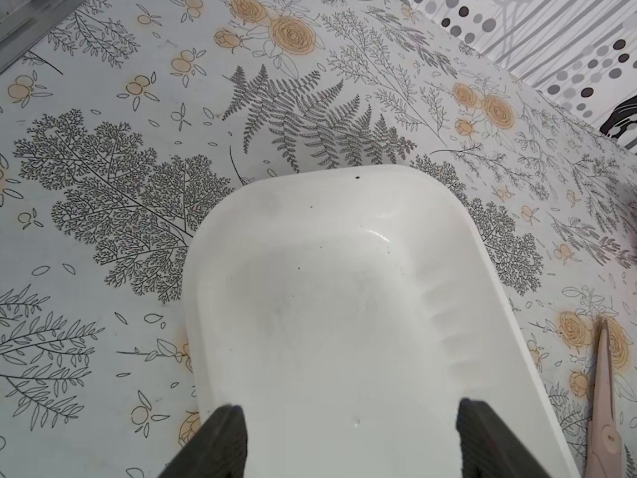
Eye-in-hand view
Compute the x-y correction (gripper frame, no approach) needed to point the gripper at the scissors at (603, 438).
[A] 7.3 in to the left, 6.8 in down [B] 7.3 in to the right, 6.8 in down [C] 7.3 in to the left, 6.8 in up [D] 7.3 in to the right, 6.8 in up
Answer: B
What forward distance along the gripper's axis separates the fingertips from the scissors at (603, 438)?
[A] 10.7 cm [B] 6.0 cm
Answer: A
